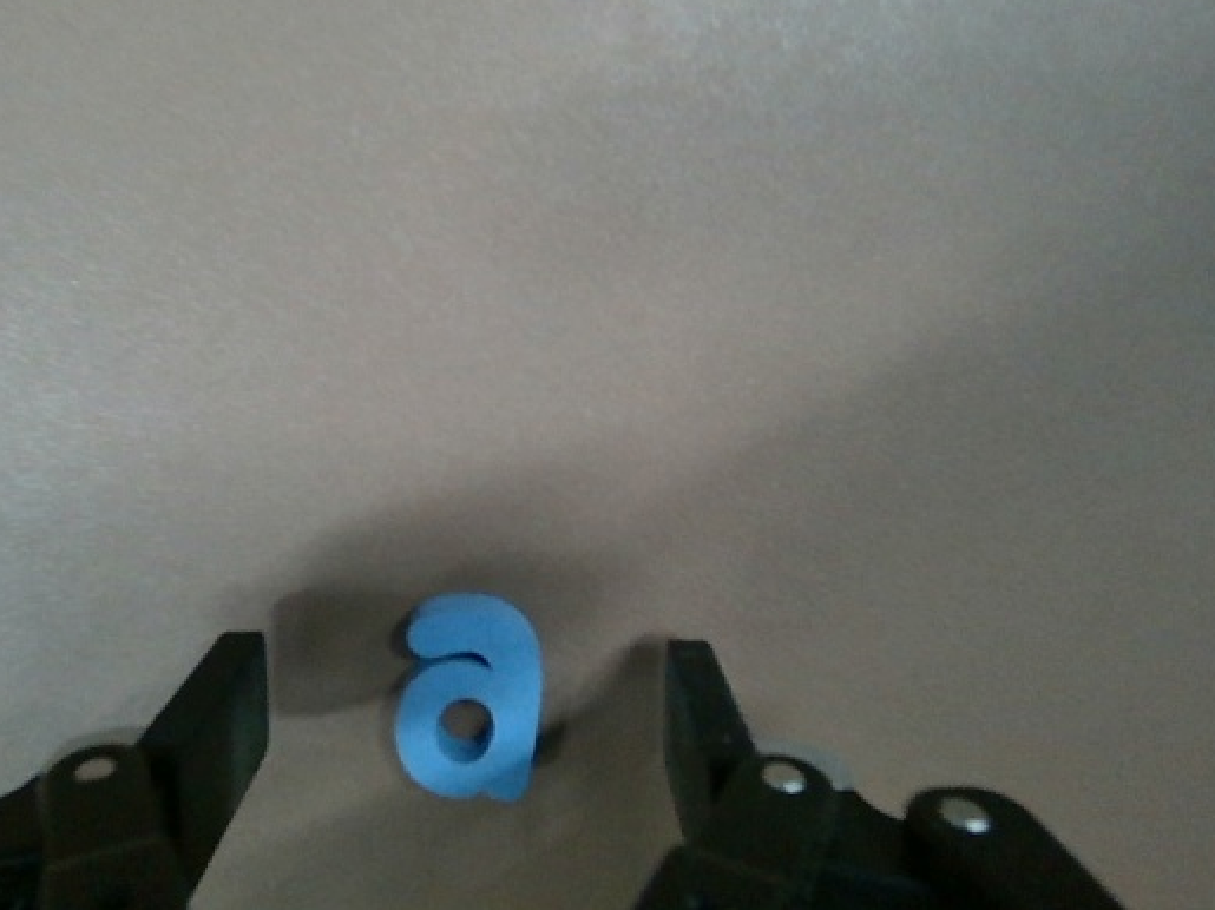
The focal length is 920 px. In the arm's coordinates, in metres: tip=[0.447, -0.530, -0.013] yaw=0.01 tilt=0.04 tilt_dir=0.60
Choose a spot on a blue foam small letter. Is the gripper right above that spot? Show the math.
Blue foam small letter: at (475, 642)
Spot straight below the gripper: (464, 702)
Error right in the picture ≈ 0.003 m
Error up in the picture ≈ 0.016 m
Picture right, in the arm's axes = (cos(yaw), sin(yaw)) = (cos(0.01), sin(0.01)) = (1.000, 0.010)
Picture up, in the arm's axes = (-sin(yaw), cos(yaw)) = (-0.010, 1.000)
Move = error right × picture right + error up × picture up = 0.003 × (1.000, 0.010) + 0.016 × (-0.010, 1.000) = (0.003, 0.016) m
Target = tip + move = (0.447, -0.530) + (0.003, 0.016) = (0.450, -0.514) m
Length of the move = √(0.003² + 0.016²) = 0.016 m
Lined up (within 0.02 m)? 0.016 < 0.02, so yes
